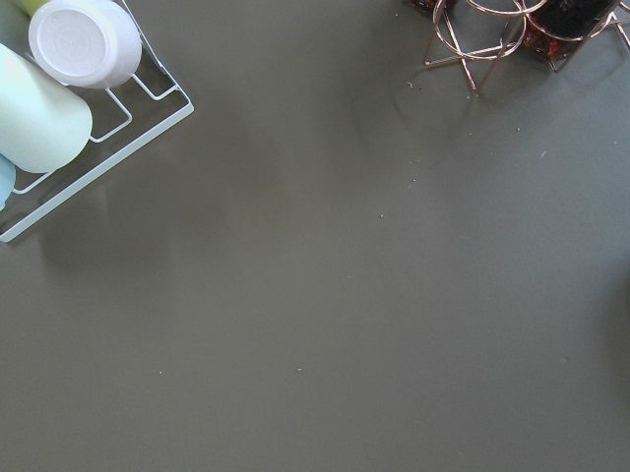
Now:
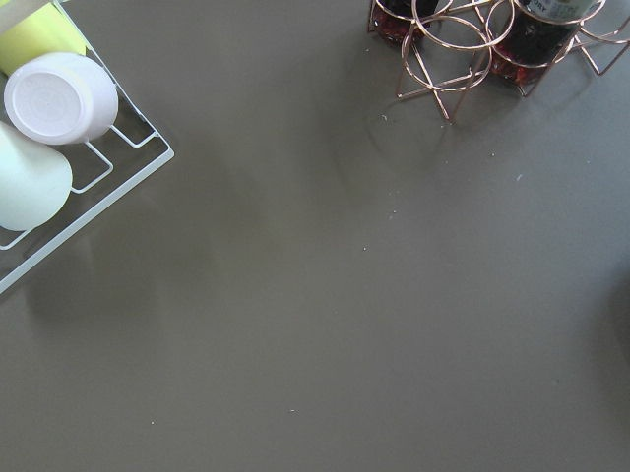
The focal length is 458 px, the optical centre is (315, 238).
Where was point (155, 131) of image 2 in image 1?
[175, 84]
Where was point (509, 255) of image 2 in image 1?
[527, 231]
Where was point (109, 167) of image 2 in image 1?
[128, 118]
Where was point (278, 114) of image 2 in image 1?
[301, 75]
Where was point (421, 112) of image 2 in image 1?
[448, 81]
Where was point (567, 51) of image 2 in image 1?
[603, 27]
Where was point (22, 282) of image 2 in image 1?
[36, 228]
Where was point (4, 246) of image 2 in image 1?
[20, 190]
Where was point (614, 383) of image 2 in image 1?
[623, 366]
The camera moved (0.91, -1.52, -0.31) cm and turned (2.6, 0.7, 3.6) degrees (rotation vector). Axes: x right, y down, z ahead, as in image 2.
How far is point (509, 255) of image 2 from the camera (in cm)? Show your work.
In image 1: (527, 231)
Lens distortion: small
Corrected for the turn = (527, 231) rotated by (-2.6, -0.7, -3.6) degrees = (520, 239)
Parallax in y = 239 - 255 = -16 px
Pixels from centre = 239 - 238 = 1 px
Depth = (focal length * move down - pixels from centre * move ahead) / parallax = (458 * (-1.52) - 1 * (-0.31)) / (-16) = (-696.16 - (-0.31)) / (-16) = -695.85 / (-16) = 43.5 cm
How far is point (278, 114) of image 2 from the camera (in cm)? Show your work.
In image 1: (301, 75)
Lens distortion: small
Corrected for the turn = (301, 75) rotated by (-2.6, -0.7, -3.6) degrees = (286, 99)
Parallax in y = 99 - 114 = -15 px
Pixels from centre = 99 - 238 = -139 px
Depth = (focal length * move down - pixels from centre * move ahead) / parallax = (458 * (-1.52) - (-139) * (-0.31)) / (-15) = (-696.16 - 43.09) / (-15) = -739.25 / (-15) = 49.3 cm
